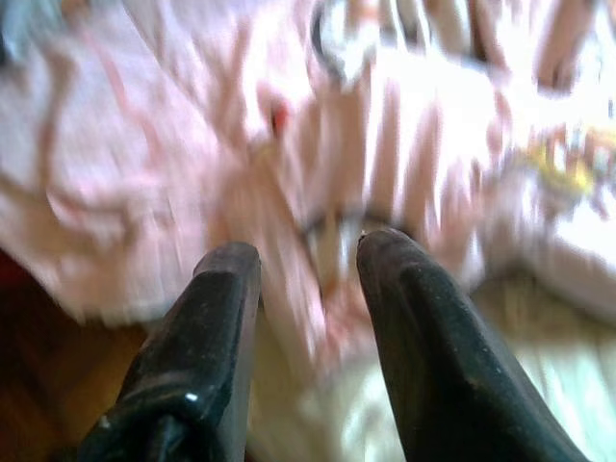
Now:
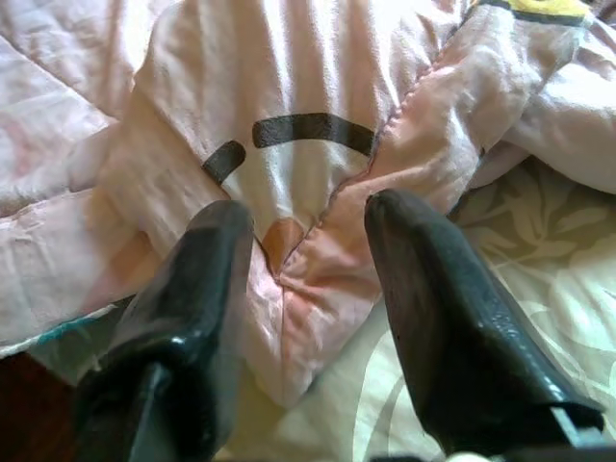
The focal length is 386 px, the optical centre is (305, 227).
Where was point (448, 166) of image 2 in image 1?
[460, 271]
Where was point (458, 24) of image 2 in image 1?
[498, 178]
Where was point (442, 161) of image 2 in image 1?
[457, 267]
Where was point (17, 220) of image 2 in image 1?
[165, 228]
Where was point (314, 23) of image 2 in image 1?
[397, 154]
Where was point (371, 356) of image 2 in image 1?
[371, 374]
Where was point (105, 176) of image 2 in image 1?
[227, 211]
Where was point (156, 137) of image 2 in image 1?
[271, 200]
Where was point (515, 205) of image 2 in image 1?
[509, 291]
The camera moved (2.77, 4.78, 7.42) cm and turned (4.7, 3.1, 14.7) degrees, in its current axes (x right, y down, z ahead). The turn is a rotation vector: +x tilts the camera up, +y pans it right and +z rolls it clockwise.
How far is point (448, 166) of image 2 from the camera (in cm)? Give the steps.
Match in image 1: (460, 271)
Lens distortion: small
Corrected for the turn = (460, 271) rotated by (-4.7, -3.1, -14.7) degrees = (448, 264)
Disparity in y = 264 - 166 = 98 px
Pixels from centre = 264 - 227 = 37 px
Depth = (focal length × move down - pixels from centre × move ahead) / disparity = (386 × 4.78 - 37 × 7.42) / 98 = (1845.08 - 274.54) / 98 = 1570.54 / 98 = 16.0 cm
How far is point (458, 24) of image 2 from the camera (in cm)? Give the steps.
Match in image 1: (498, 178)
Lens distortion: small
Corrected for the turn = (498, 178) rotated by (-4.7, -3.1, -14.7) degrees = (457, 167)
Disparity in y = 167 - 24 = 143 px
Pixels from centre = 167 - 227 = -60 px
Depth = (focal length × move down - pixels from centre × move ahead) / disparity = (386 × 4.78 - (-60) × 7.42) / 143 = (1845.08 - (-445.2)) / 143 = 2290.28 / 143 = 16.0 cm
